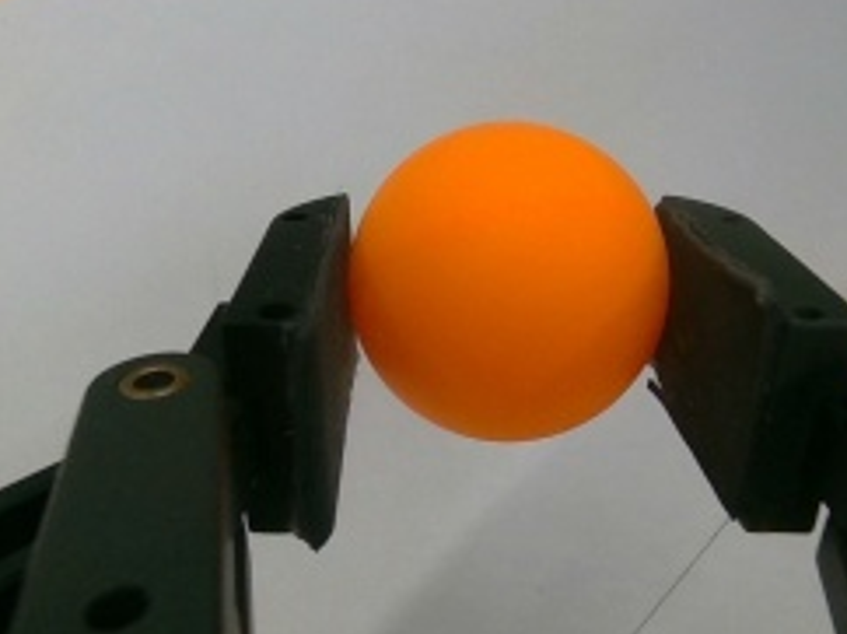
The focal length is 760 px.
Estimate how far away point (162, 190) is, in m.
0.231
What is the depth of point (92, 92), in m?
0.254
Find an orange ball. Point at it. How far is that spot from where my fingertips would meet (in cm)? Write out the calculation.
Where the fingertips would meet: at (487, 293), depth ~ 10.8 cm
Orange ball: at (509, 246), depth ~ 9.4 cm
Ahead = object depth - fingertip depth = 9.4 - 10.8 = -1.4 cm
Right of the fingertips ~ 0.2 cm
Down from the fingertips ~ -0.5 cm
Distance = sqrt(ahead**2 + right**2 + down**2) = sqrt((-1.4)**2 + 0.2**2 + (-0.5)**2) = 1.5 cm
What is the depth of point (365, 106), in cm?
25.8
